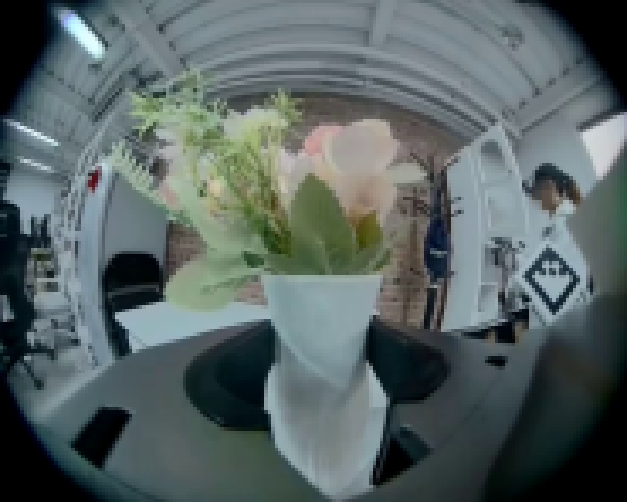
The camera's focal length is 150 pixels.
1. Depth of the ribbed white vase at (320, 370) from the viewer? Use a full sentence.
The depth of the ribbed white vase at (320, 370) is 6.6 cm.
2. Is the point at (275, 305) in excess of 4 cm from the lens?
Yes.
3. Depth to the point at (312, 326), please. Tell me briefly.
The point at (312, 326) sits 6.5 cm from the camera.
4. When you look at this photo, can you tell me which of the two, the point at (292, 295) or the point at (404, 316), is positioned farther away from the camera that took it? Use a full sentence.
Of the point at (292, 295) and the point at (404, 316), the camera is farther from the point at (404, 316).
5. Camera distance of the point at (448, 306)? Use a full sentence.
The range from the camera to the point at (448, 306) is 78.0 cm.
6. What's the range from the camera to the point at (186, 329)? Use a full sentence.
From the viewpoint of this photo, the point at (186, 329) is 43.9 cm away.
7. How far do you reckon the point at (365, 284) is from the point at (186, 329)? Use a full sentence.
The point at (365, 284) and the point at (186, 329) are 72.4 cm apart.
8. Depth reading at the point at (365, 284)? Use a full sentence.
In camera coordinates, the point at (365, 284) has a depth of 6.7 cm.
